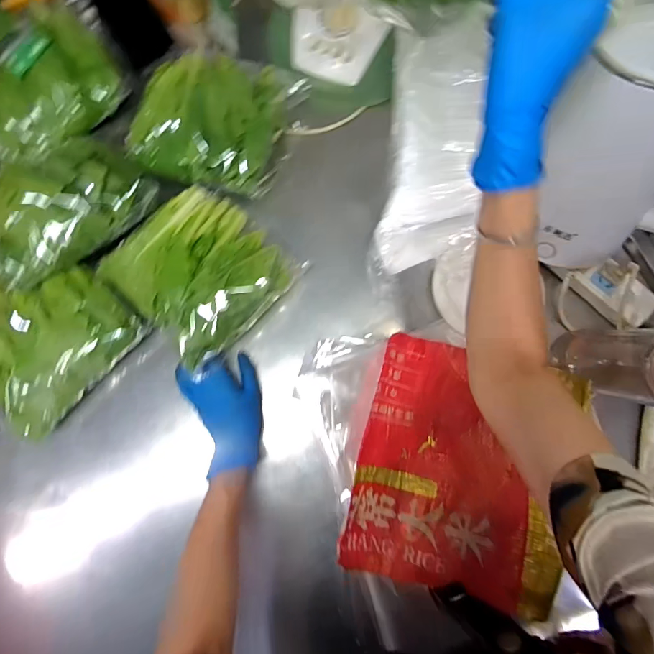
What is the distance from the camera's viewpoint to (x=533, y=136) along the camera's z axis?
0.935 ft

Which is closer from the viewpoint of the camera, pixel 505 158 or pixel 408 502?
pixel 505 158

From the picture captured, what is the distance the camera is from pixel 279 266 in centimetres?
52.6

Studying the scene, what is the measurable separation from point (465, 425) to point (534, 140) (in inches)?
13.35

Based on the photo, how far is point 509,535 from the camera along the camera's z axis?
464mm

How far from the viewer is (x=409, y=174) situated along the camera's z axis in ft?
1.664

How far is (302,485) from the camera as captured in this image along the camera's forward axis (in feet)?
1.754

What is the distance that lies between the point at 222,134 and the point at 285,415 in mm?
363

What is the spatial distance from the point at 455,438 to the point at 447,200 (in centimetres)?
29.2

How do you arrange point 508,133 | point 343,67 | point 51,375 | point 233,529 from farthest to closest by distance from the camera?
point 343,67 → point 51,375 → point 233,529 → point 508,133

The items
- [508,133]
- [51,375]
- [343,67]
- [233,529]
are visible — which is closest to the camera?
[508,133]

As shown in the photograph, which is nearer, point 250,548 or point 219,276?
point 219,276

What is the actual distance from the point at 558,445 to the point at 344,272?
381 mm

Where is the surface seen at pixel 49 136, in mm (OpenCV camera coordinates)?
(-365, -250, 538)

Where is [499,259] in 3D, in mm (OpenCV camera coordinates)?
(143, -56, 337)

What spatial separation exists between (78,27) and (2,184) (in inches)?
9.28

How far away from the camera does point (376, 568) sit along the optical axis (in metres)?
0.467

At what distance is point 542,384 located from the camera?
343 mm

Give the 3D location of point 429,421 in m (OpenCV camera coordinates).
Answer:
(0.129, 0.119, 0.513)

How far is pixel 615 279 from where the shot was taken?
520 millimetres

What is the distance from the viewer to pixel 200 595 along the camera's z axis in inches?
15.43

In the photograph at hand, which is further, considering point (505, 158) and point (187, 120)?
point (187, 120)

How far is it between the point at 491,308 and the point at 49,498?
58.3 centimetres
